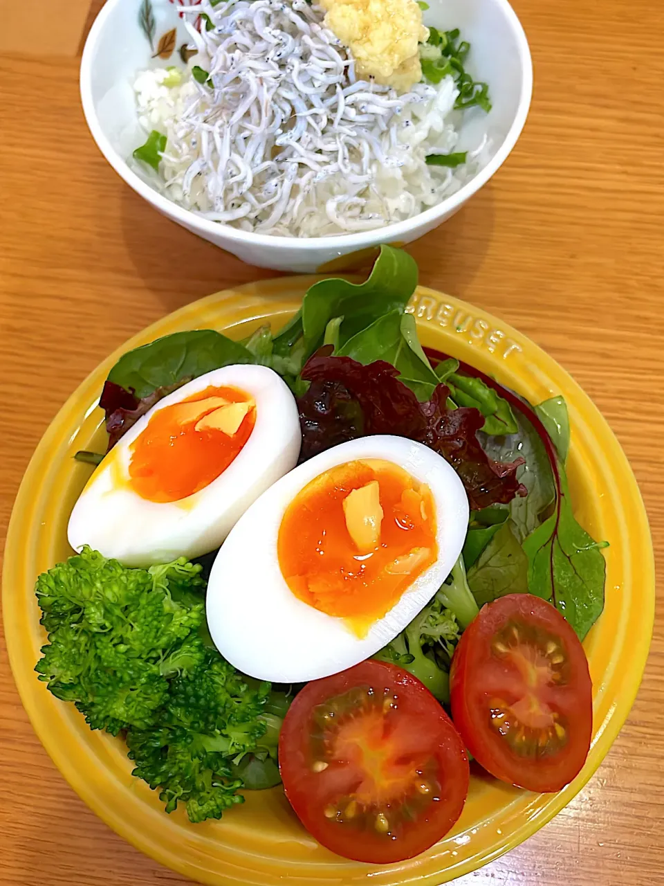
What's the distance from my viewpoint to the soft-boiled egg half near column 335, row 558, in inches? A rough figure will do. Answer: approx. 7 inches
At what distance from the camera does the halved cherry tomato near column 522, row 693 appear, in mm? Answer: approx. 172 millimetres
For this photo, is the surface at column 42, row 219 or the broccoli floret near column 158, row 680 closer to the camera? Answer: the broccoli floret near column 158, row 680
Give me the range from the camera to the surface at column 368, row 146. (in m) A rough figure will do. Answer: approx. 0.22 metres
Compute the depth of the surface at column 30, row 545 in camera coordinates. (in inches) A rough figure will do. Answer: approx. 8 inches
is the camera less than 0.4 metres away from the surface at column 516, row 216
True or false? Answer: true
